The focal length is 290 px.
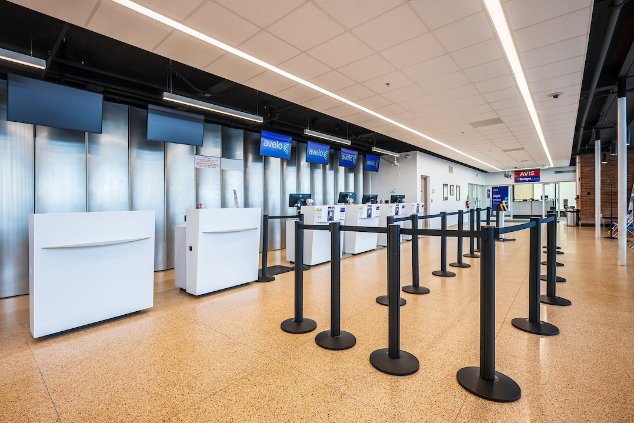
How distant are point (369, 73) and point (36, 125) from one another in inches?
200

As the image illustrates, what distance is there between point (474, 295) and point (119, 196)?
6.11 m

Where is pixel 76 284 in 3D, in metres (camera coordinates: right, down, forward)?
(-2.47, 0.75, 2.86)

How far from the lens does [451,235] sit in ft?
7.40

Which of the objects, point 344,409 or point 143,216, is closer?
point 344,409

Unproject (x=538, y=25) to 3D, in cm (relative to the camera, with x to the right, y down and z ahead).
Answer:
(248, -209, 328)

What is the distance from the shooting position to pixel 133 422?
168cm

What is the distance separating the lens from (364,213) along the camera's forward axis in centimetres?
712

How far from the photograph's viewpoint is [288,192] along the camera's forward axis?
8.53 meters

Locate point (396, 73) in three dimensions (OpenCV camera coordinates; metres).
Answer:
(1.22, -2.13, 4.43)

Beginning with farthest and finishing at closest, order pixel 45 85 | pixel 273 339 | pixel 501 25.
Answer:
pixel 45 85
pixel 501 25
pixel 273 339

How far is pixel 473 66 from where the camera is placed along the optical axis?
13.9 feet

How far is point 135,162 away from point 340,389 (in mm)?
5491

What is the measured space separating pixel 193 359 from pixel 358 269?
3720 millimetres

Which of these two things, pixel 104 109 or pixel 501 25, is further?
pixel 104 109

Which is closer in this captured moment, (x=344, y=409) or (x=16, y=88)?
(x=344, y=409)

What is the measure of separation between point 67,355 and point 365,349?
2.61 meters

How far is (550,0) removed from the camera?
9.44 feet

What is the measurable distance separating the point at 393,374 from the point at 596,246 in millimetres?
9100

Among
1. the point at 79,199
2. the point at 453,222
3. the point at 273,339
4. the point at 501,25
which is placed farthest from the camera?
the point at 453,222

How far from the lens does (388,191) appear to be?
12.5 m

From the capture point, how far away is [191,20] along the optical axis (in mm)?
3023

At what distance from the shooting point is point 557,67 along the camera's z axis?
432 centimetres
